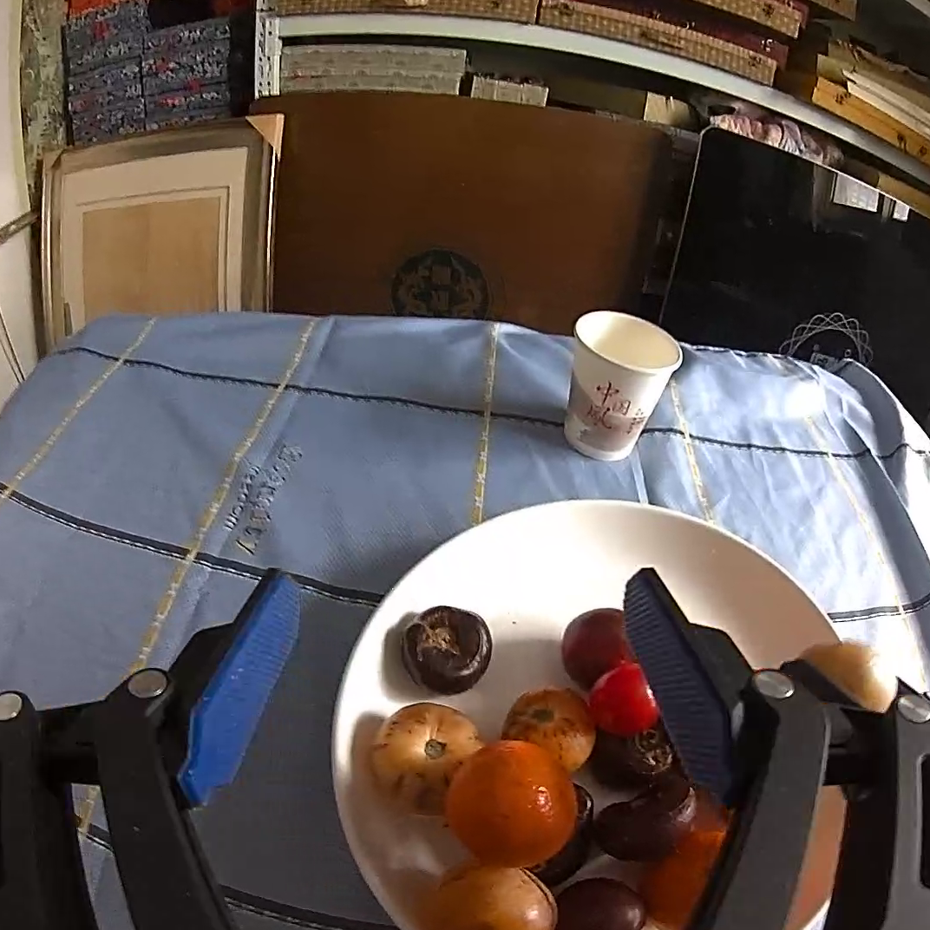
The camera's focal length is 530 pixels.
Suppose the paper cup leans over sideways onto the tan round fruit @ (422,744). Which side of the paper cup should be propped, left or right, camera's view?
left
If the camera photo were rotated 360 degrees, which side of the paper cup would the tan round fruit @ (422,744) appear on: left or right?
left
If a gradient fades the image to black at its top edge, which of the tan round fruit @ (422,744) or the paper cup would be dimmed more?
the paper cup
